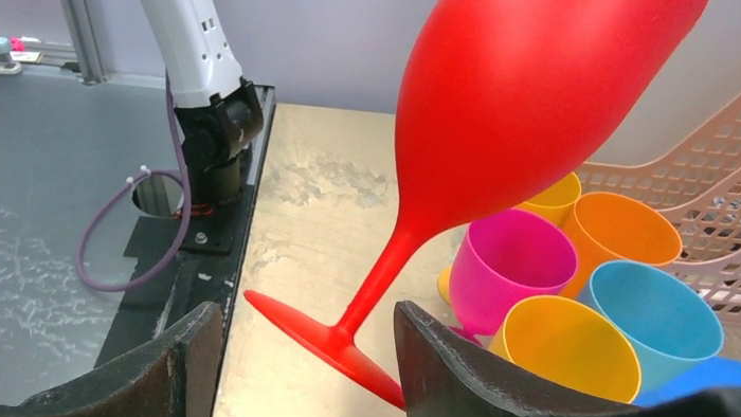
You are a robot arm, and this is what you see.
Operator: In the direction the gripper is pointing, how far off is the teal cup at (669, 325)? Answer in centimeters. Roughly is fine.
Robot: Approximately 9 centimeters
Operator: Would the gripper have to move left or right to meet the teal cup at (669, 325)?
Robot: Right
